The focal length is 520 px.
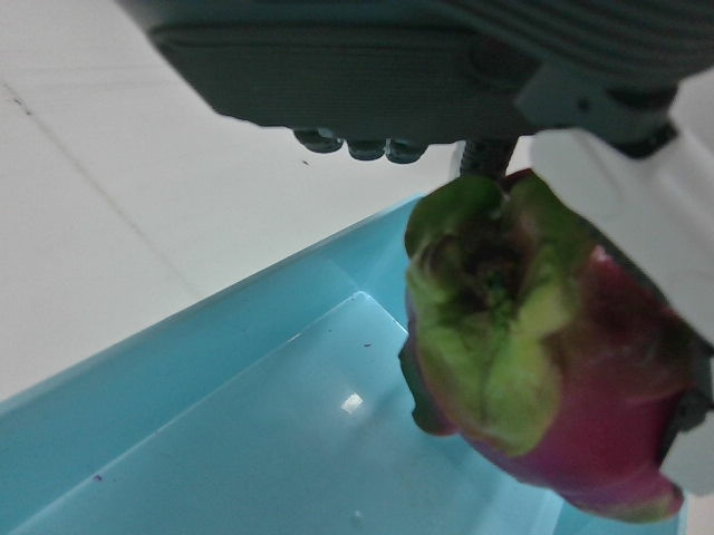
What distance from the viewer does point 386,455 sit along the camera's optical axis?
32.4 centimetres

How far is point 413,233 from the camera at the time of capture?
0.13 meters

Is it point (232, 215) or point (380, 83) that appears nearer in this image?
point (380, 83)

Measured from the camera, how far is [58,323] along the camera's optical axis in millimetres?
291

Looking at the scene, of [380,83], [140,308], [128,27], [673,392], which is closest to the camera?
[380,83]

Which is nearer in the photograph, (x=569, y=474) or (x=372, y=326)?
(x=569, y=474)

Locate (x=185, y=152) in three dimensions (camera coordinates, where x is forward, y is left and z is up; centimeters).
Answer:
(44.2, 14.8, 9.7)

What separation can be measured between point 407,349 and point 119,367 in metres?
0.12

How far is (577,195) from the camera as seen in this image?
83 mm

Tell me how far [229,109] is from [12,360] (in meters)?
0.25

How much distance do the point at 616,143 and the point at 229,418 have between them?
0.870ft

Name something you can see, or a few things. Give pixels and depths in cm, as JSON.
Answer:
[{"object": "tray floor", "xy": [224, 436], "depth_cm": 28.4}, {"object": "fruit", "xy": [536, 357], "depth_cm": 10.7}]

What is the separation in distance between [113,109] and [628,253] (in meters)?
0.45

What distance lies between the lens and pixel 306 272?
0.27 metres

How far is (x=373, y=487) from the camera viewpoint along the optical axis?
0.30 metres

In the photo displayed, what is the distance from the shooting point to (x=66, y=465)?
0.22 metres

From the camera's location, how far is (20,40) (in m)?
0.43

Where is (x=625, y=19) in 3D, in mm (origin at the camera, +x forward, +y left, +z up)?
(61, -32, 29)
